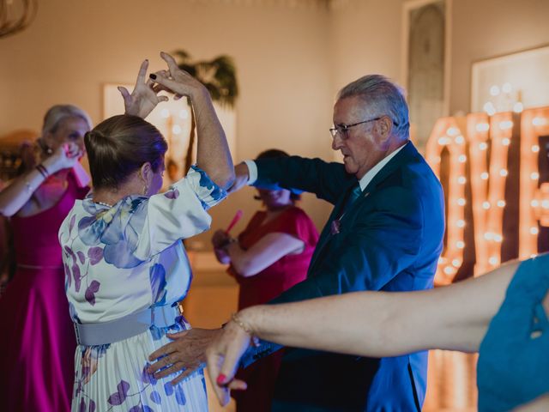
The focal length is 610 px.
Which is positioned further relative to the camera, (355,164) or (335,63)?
(335,63)

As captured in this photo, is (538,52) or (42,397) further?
(538,52)

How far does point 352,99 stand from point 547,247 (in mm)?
3082

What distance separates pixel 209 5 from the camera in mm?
8031

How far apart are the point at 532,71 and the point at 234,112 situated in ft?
13.1

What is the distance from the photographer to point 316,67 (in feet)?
28.2

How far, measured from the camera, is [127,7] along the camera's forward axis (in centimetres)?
768

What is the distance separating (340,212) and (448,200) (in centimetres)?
355

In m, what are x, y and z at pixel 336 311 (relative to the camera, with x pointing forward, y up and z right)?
(1.08, -0.19, 0.11)

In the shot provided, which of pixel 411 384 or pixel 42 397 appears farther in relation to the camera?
pixel 42 397

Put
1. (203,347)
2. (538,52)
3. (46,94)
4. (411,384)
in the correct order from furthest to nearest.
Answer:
1. (46,94)
2. (538,52)
3. (411,384)
4. (203,347)

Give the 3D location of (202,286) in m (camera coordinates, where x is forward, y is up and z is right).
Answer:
(7.91, -1.05, -0.93)

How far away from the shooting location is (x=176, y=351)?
60.7 inches

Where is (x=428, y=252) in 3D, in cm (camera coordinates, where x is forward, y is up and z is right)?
(180, -14, 46)

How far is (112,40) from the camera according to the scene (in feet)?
25.0

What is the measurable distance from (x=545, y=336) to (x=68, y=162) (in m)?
2.32

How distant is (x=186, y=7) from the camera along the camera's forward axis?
7941 mm

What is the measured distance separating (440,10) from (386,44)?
1047mm

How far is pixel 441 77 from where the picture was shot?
20.4ft

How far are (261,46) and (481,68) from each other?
11.4 ft

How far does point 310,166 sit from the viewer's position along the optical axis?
7.75 feet

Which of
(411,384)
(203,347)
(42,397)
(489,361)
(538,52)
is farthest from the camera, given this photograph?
(538,52)

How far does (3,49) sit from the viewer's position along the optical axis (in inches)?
283
